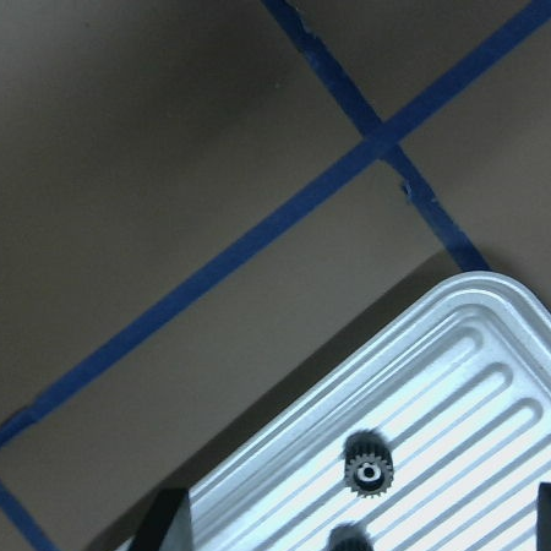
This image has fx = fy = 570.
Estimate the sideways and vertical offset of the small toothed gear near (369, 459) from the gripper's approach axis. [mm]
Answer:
9 right / 21 down
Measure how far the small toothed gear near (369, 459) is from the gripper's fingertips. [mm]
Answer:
82
